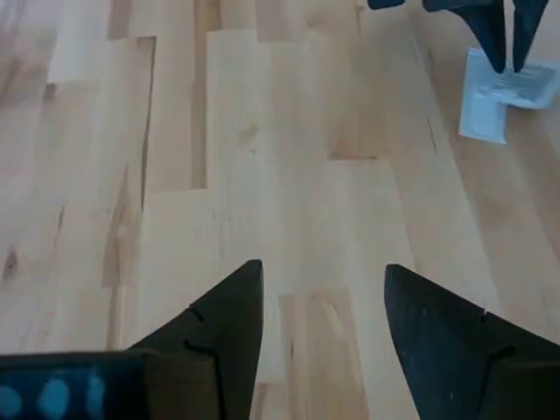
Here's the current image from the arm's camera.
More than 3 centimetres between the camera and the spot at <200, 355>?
yes
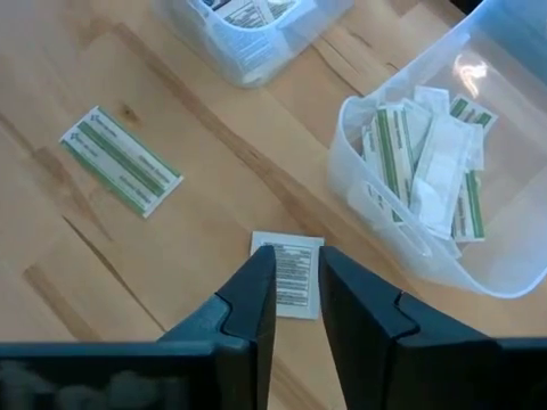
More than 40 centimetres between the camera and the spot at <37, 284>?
no
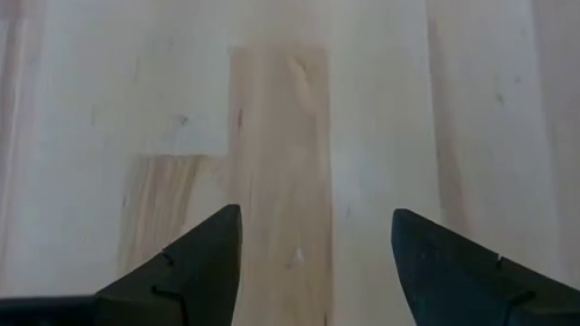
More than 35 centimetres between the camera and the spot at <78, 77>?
no
